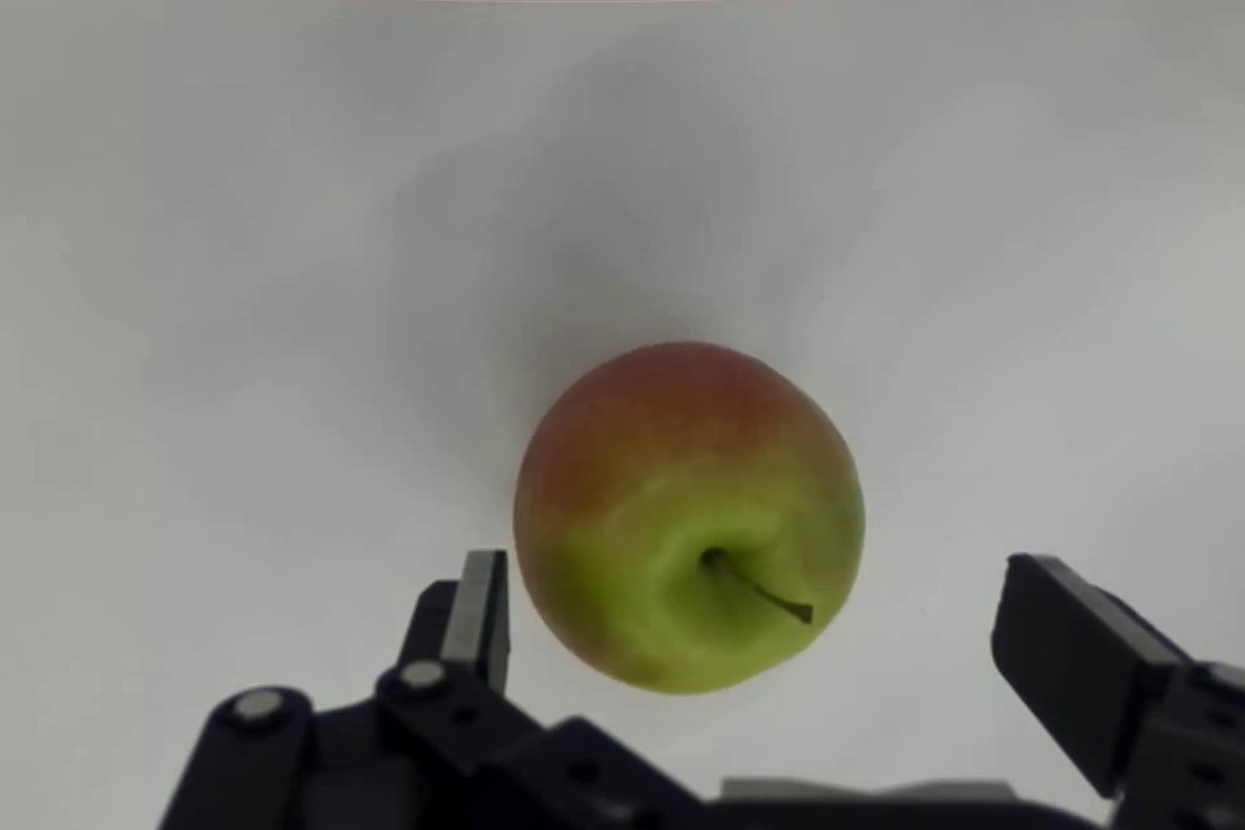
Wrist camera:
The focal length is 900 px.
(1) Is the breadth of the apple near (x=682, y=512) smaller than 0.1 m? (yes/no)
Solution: yes
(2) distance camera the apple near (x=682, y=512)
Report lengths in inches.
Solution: 5.8 in, roughly.
